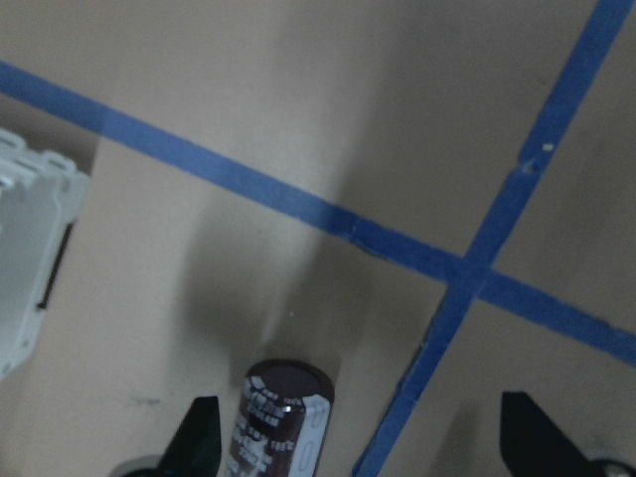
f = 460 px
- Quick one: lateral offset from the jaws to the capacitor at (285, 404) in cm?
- 2.3 centimeters left
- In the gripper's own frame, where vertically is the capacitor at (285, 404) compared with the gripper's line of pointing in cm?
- 0.8 centimeters up
